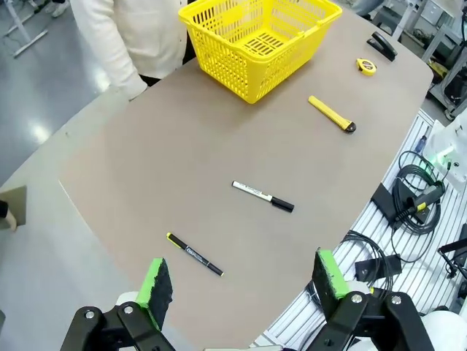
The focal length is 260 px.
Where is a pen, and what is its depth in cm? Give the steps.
Location: (171, 237)
Endpoints: (167, 234), (222, 275)
Apparent span = √((222 − 167)² + (275 − 234)²) = 69 px
Actual span ≈ 13.3 cm
Distance = focal length × actual span ÷ apparent span = 260 × 13.3 ÷ 69 = 50.1 cm
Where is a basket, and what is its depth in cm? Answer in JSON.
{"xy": [286, 27], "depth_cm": 68.6}
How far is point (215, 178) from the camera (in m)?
0.554
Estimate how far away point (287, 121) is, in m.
0.616
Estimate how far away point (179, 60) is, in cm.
74.7
